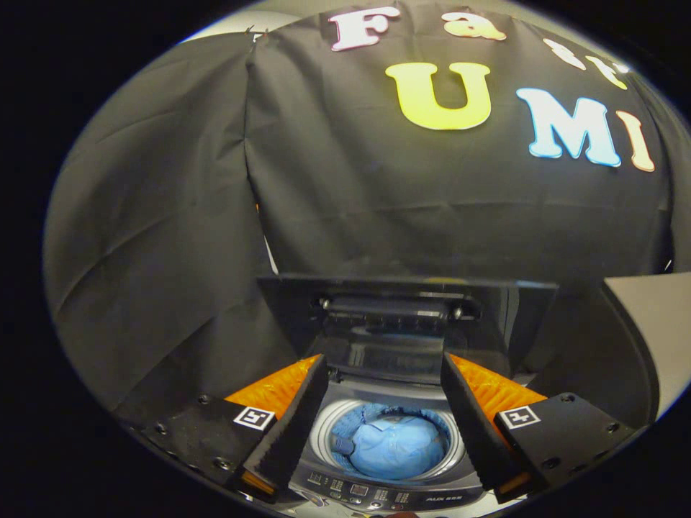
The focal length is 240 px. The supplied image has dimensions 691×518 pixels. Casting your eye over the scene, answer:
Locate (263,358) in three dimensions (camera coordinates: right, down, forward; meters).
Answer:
(-0.309, 0.396, 0.740)

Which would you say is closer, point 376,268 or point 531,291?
point 531,291

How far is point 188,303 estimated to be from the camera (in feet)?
1.811

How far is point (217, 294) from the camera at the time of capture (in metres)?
0.630

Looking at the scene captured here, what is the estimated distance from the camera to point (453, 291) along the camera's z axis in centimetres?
22.0

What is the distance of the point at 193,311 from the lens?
1.845 feet

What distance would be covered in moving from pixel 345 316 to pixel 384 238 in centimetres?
48.9

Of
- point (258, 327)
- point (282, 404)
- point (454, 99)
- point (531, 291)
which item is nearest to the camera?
point (282, 404)

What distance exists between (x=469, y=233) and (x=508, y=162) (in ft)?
0.956

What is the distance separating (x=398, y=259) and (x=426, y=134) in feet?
1.523

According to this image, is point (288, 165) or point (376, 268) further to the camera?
point (376, 268)

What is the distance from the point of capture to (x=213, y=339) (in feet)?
1.997

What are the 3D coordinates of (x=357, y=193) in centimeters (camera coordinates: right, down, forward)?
(3.0, -22.9, 69.1)

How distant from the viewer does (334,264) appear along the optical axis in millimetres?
784

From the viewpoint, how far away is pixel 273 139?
24.69 inches

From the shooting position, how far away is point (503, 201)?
0.569 metres

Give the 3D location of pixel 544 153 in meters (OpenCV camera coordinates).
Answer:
(0.568, -0.385, 0.446)

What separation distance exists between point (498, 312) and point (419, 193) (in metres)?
0.530

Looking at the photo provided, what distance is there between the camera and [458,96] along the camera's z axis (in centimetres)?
48.5

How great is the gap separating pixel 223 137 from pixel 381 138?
491 mm

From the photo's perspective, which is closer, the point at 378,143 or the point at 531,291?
the point at 531,291

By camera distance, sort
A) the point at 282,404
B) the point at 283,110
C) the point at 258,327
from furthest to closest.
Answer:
the point at 258,327, the point at 283,110, the point at 282,404

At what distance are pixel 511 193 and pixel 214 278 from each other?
0.923m
